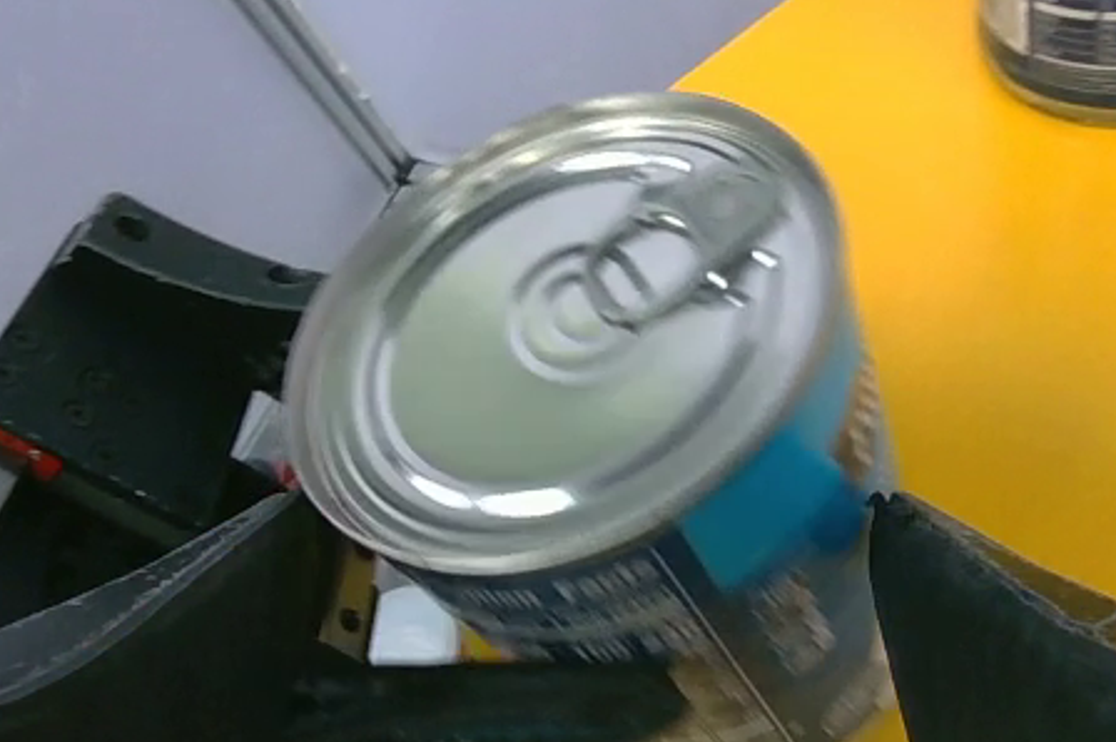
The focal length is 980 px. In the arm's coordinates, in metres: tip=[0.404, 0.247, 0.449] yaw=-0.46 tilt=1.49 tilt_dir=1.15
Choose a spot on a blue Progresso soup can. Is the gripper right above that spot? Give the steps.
Blue Progresso soup can: at (581, 397)
Going straight down, the gripper lands at: (730, 692)
Offset right in the image ~ 0.011 m (measured in the arm's xy plane; from this camera angle, the point appears left of the landing spot)
Offset up in the image ~ 0.003 m
Image right, in the arm's axes = (cos(yaw), sin(yaw)) = (cos(-0.46), sin(-0.46)) = (0.896, -0.444)
Image up, in the arm's axes = (-sin(yaw), cos(yaw)) = (0.444, 0.896)
Move = offset right * image right + offset up * image up = 0.011 * (0.896, -0.444) + 0.003 * (0.444, 0.896) = (0.011, -0.002) m
Goal = tip + move = (0.404, 0.247) + (0.011, -0.002) = (0.415, 0.245) m
Length of the move = sqrt(0.011**2 + (-0.002)**2) = 0.011 m
Lined up (within 0.02 m)? 0.011 < 0.02, so yes
